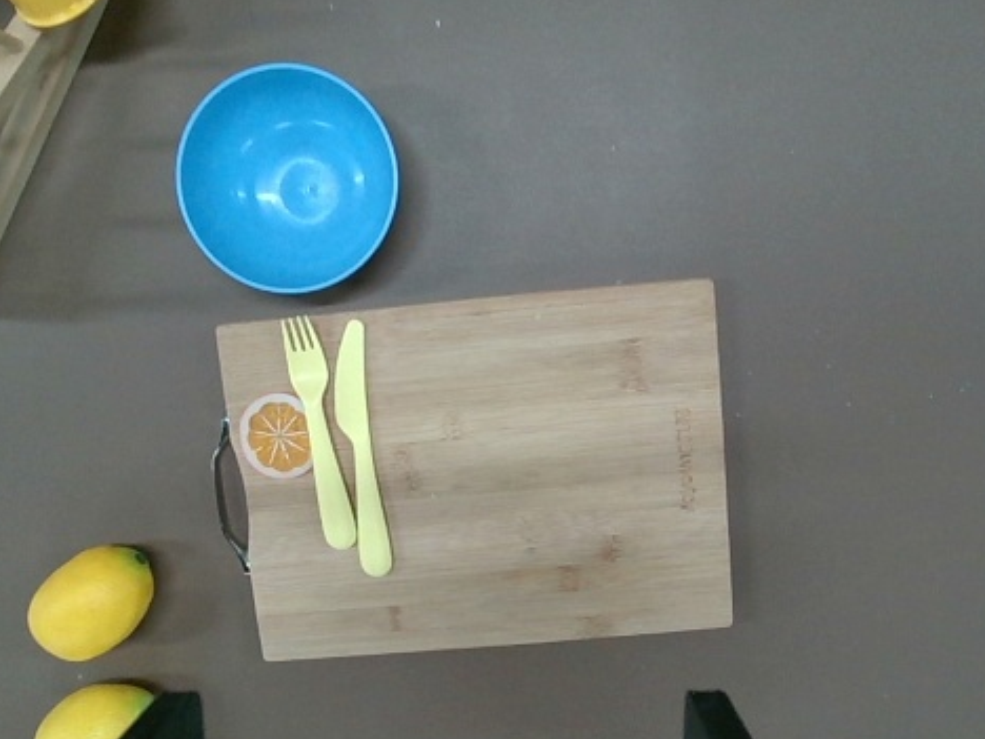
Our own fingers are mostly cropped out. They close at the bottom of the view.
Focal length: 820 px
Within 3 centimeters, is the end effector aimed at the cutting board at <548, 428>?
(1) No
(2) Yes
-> (1)
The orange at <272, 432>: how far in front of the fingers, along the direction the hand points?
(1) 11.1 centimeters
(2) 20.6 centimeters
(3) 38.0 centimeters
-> (3)
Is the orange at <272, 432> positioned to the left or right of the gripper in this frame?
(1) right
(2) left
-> (2)
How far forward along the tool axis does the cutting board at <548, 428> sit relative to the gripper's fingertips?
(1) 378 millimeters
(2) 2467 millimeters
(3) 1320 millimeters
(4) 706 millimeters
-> (1)
